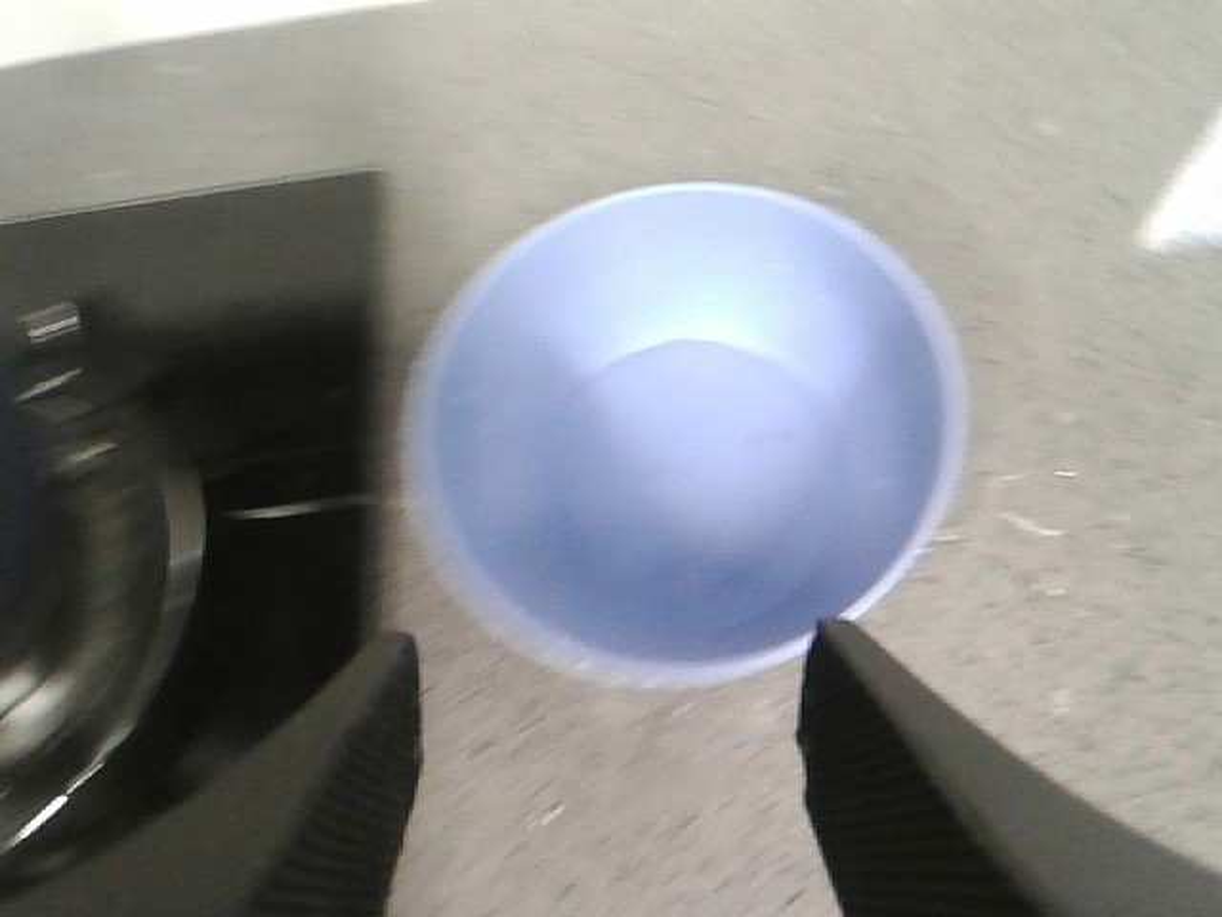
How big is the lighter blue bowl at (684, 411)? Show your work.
True size ~ 14.9 cm
Opposite edges: (407, 433), (963, 433)
Size in pixels = 963 - 407 = 556 px
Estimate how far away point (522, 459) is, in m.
0.308
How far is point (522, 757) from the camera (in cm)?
29.3
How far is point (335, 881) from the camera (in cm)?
8.3
